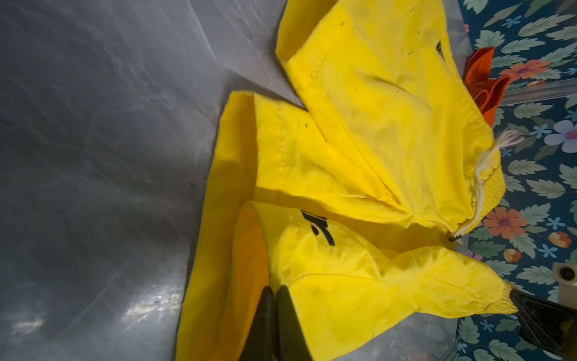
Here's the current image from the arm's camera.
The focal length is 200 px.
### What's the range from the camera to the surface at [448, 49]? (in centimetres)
32.0cm

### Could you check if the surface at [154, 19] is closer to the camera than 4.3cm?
no

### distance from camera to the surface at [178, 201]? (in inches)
4.4in

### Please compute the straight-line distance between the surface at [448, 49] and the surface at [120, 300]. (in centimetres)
48.6cm

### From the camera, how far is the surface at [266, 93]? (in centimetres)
13.9cm

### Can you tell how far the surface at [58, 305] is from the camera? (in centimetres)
8.6cm

